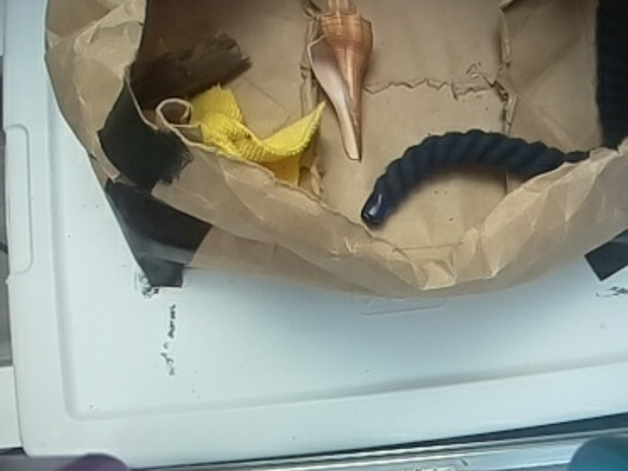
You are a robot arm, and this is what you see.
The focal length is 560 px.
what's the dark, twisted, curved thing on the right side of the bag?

it's a piece of thick rope.

Please report the distance between the lens and the shell @ [345, 61]. Report lengths in metres. Reply in plain English.

The depth of the shell @ [345, 61] is 0.289 metres.

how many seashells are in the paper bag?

just one

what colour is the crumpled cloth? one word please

yellow

Looking at this photo, what's the depth of the surface at [615, 297]? Report lengths in metres. Reply in plain English.

The image puts the surface at [615, 297] at a depth of 0.279 metres.

Give the depth of the surface at [340, 107] relative to the camera. Report lengths in metres. Reply in plain English.

In this image, the depth of the surface at [340, 107] is roughly 0.294 metres.

Guess how far the white lid @ [412, 355] is from the lens. Report lengths in metres. Reply in plain English.

From the viewpoint of this photo, the white lid @ [412, 355] is 0.279 metres away.

